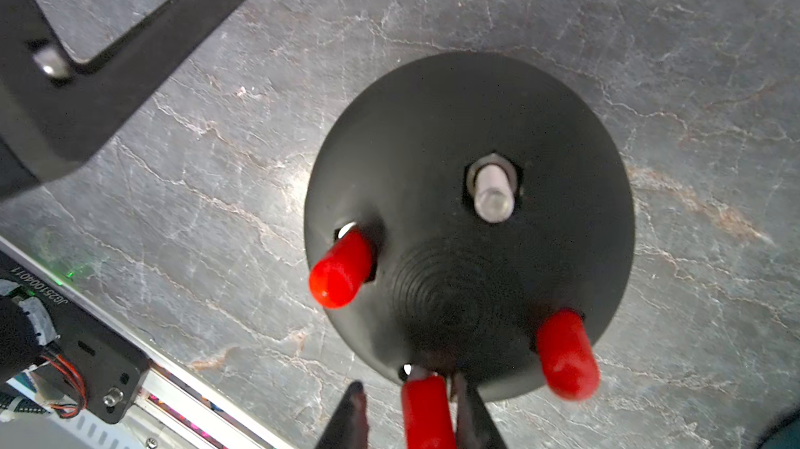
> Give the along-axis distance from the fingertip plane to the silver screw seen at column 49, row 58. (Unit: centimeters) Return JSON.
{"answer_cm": 1.9}
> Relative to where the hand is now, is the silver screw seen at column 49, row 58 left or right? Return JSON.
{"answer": "left"}
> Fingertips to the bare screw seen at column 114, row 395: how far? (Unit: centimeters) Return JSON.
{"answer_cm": 29.7}
